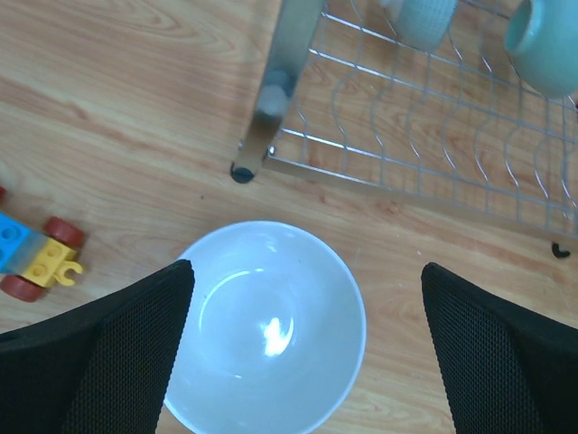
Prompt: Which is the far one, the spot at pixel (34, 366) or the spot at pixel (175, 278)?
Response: It would be the spot at pixel (175, 278).

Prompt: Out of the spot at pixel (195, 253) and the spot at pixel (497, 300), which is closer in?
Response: Should be the spot at pixel (497, 300).

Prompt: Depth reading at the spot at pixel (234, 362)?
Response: I'd estimate 32.5 centimetres.

